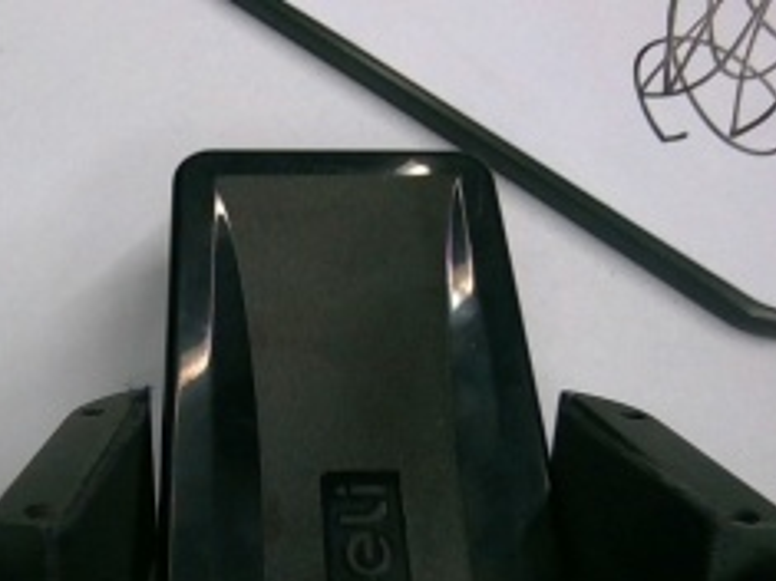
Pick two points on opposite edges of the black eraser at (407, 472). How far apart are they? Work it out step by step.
True size: about 4.4 cm
Opposite edges: (163, 472), (543, 472)
Size in pixels = 543 - 163 = 380 px
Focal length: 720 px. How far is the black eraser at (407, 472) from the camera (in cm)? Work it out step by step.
Depth = focal length * true size / size in pixels = 720 * 4.4 / 380 = 8.3 cm
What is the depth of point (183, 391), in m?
0.084
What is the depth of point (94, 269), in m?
0.135
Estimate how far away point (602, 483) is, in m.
0.080
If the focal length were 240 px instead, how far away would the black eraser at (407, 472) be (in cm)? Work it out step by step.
Depth = focal length * true size / size in pixels = 240 * 4.4 / 380 = 2.8 cm
